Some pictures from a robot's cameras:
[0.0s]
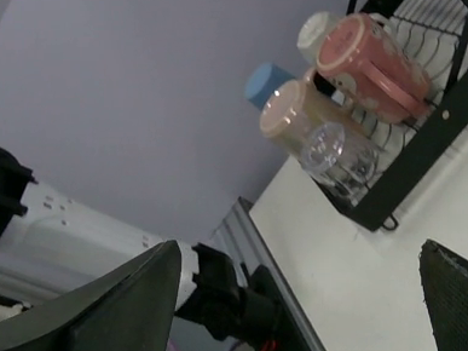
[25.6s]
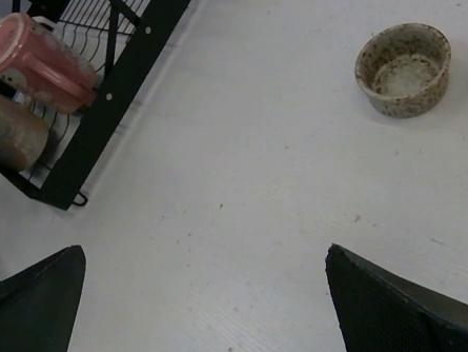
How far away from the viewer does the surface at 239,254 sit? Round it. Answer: I'd say 16 in.
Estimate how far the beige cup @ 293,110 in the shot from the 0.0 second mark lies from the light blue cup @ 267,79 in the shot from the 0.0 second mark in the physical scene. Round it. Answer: Looks like 4 in.
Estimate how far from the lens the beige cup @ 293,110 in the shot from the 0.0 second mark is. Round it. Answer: It's 22 in away.
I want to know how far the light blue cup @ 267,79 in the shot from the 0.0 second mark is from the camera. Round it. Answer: Looks like 25 in.
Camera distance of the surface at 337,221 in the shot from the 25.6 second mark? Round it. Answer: Depth: 14 in.
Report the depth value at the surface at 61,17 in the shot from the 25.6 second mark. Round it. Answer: 27 in.
